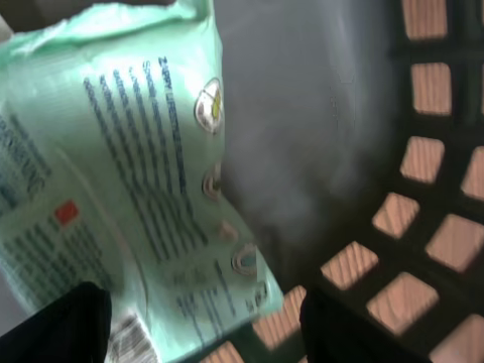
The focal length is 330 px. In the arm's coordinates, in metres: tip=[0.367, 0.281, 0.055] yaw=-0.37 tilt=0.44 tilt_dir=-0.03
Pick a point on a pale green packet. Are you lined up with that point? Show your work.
Pale green packet: pixel (61, 125)
Spot straight below the gripper: (180, 271)
Gap right in the image ~ -0.031 m
Gap up in the image ~ 0.051 m
Image right, in the arm's axes = (cos(yaw), sin(yaw)) = (cos(-0.37), sin(-0.37)) = (0.932, -0.362)
Image up, in the arm's axes = (-sin(yaw), cos(yaw)) = (0.362, 0.932)
Move = gap right * image right + gap up * image up = -0.031 * (0.932, -0.362) + 0.051 * (0.362, 0.932) = (-0.010, 0.059) m
New position = tip + move = (0.367, 0.281) + (-0.010, 0.059) = (0.357, 0.340) m
Distance to move = sqrt((-0.010)**2 + 0.059**2) = 0.060 m
Lined up (within 0.02 m)? 0.060 >= 0.02, so no
